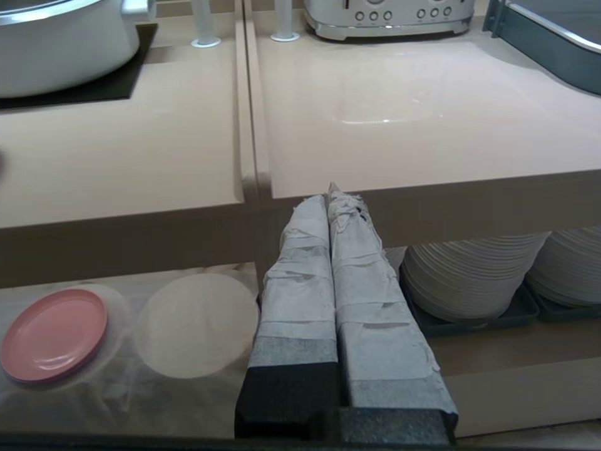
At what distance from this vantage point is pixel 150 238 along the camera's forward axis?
17.14 inches

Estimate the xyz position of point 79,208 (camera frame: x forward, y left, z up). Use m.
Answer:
(0.421, 0.233, 0.018)

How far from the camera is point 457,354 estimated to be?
81.8cm

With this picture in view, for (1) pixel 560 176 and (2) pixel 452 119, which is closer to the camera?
(1) pixel 560 176

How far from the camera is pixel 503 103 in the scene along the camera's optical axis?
56.6cm

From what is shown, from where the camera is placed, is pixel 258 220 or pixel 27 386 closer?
pixel 258 220

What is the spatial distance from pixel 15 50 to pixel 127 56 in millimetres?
166

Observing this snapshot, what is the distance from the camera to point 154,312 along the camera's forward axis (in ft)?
2.686

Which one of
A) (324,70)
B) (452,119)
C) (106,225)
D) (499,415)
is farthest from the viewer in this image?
(499,415)

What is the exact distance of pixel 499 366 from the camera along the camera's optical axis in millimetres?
799

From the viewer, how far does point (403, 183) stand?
1.425 ft

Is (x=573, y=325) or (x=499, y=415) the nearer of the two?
(x=573, y=325)

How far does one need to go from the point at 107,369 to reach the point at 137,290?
173 mm

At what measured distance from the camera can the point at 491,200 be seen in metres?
0.458

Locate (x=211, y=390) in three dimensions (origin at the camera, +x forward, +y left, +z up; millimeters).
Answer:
(728, 161, -299)

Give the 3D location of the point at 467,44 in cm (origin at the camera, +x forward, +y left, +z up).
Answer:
(72.9, -30.2, 32.7)

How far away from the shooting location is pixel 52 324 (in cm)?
78.9

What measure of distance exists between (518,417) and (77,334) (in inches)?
40.25

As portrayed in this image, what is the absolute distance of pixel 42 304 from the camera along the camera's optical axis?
81.4 centimetres

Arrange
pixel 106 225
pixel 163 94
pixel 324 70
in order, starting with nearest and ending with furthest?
pixel 106 225 → pixel 163 94 → pixel 324 70

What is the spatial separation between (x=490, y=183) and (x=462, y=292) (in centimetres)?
40.0

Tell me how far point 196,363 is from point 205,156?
425 mm

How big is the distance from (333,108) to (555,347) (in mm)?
677
